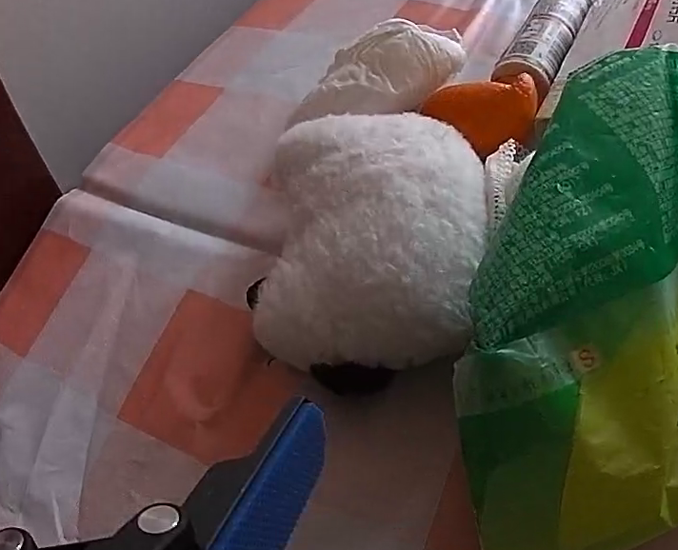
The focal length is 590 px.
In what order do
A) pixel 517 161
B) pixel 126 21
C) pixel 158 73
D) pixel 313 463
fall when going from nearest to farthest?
1. pixel 313 463
2. pixel 517 161
3. pixel 126 21
4. pixel 158 73

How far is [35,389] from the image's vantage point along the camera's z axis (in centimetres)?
20.4

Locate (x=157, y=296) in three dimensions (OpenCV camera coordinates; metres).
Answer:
(-0.071, 0.009, 0.220)

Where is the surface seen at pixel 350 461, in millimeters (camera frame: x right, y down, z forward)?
(2, 57, 174)

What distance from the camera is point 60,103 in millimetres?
455

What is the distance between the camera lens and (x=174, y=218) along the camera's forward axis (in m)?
0.24

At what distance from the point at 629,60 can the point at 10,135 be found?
252mm

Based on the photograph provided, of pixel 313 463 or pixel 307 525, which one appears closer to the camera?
pixel 313 463

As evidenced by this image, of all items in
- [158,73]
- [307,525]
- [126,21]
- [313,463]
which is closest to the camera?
[313,463]

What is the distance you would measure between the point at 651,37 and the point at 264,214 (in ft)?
0.60

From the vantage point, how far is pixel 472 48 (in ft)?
0.95

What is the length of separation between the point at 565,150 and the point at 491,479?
78 millimetres

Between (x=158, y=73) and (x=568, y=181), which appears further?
(x=158, y=73)

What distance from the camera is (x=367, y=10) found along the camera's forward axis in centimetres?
32.5

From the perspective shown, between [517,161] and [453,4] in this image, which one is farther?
[453,4]

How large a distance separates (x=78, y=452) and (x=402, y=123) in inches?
6.39

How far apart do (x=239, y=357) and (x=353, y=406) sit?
0.04 meters

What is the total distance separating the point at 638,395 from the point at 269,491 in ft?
0.26

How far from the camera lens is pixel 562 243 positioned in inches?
4.66

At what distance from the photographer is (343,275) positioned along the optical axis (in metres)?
0.16

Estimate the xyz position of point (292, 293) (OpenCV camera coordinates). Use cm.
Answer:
(-1.3, 0.5, 16.5)

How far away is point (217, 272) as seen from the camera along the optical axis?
0.22m

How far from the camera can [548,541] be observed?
0.367 ft
